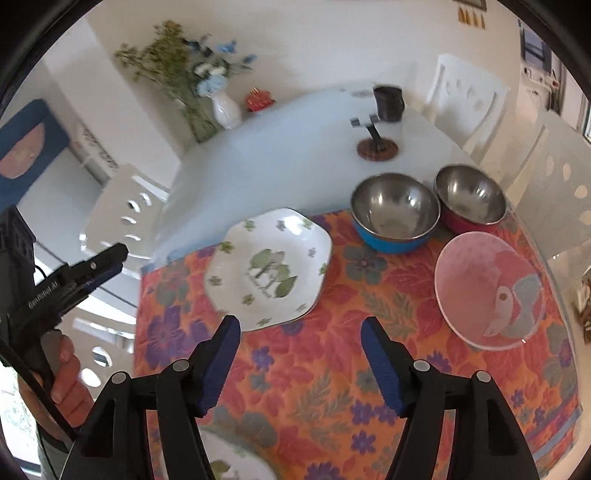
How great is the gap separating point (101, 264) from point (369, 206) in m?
0.316

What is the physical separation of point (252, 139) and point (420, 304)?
0.628 meters

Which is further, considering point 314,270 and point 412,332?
point 314,270

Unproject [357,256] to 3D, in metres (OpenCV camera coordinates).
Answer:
(0.083, -0.008, 0.312)

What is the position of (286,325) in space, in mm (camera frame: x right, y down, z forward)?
(-14, 84, 291)

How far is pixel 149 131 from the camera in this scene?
1.847 feet

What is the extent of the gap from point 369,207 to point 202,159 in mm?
594

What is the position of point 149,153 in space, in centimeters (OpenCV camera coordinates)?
(-54.1, -39.6, 63.2)

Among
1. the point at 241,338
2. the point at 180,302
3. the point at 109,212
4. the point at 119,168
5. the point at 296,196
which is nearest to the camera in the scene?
the point at 241,338

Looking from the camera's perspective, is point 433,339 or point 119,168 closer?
point 433,339

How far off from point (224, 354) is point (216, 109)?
0.846m

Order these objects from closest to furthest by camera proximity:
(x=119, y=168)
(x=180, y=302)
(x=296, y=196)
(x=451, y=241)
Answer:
(x=451, y=241) → (x=180, y=302) → (x=296, y=196) → (x=119, y=168)

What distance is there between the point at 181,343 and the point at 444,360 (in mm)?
380

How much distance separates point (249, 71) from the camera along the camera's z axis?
60.6cm

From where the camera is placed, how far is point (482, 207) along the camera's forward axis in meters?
0.250

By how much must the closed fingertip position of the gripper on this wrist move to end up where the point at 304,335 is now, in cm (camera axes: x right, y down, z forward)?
(0.8, 5.6, 14.9)

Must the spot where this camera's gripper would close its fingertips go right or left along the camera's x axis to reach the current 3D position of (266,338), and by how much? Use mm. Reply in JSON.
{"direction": "left", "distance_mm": 42}

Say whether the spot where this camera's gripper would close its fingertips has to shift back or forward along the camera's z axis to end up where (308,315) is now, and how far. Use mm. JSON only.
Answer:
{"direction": "forward", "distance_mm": 161}

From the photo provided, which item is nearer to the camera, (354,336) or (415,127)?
(354,336)

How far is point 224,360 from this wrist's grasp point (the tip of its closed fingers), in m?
0.053

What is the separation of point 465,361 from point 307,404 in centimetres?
19.9

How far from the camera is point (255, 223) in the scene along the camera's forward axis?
0.363 metres

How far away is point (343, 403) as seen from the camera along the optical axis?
0.729 feet

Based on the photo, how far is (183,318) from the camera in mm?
341

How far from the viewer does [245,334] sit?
0.299 m

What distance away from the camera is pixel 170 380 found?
0.063 m

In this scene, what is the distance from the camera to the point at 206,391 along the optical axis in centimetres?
6.5
